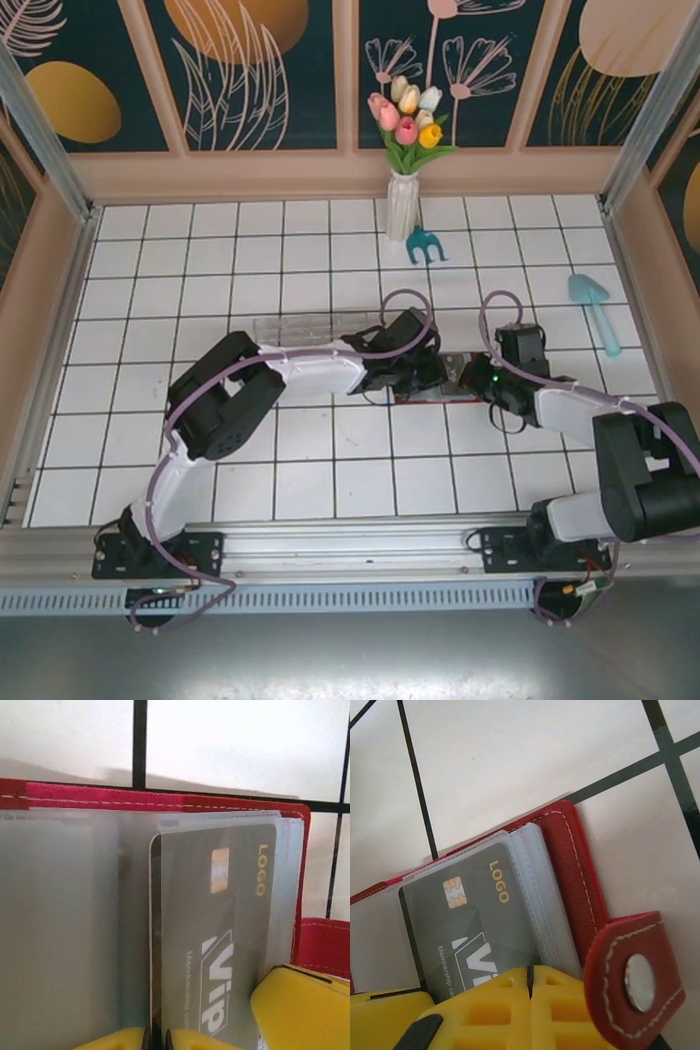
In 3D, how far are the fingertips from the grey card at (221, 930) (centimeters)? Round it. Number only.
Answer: 3
